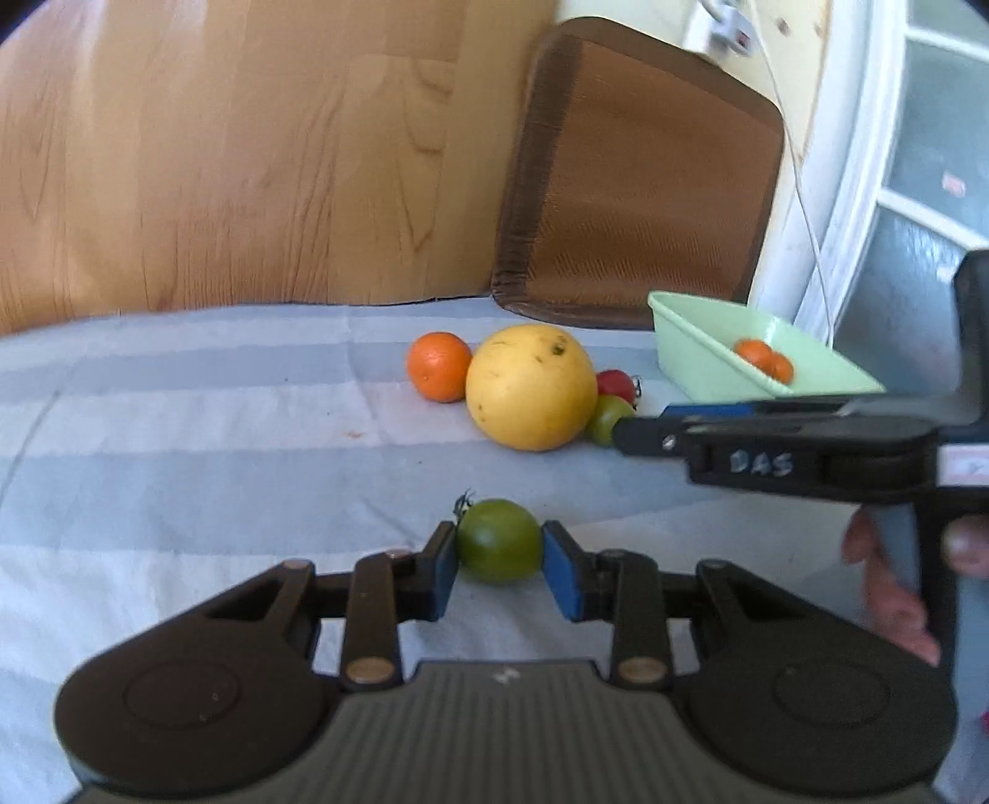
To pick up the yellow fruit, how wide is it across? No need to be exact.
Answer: about 6 centimeters
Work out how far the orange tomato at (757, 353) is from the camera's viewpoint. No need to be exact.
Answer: about 33 centimeters
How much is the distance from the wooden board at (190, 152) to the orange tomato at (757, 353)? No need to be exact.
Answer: about 50 centimeters
